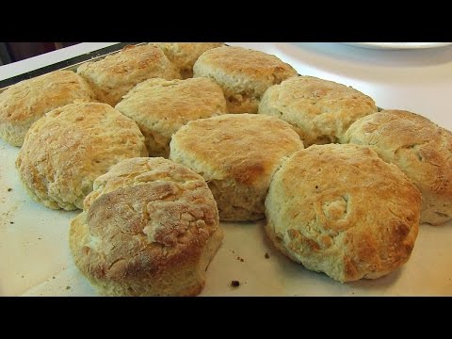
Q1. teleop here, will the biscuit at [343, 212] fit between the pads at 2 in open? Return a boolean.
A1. False

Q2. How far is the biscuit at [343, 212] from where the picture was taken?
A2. Around 12.3 in.

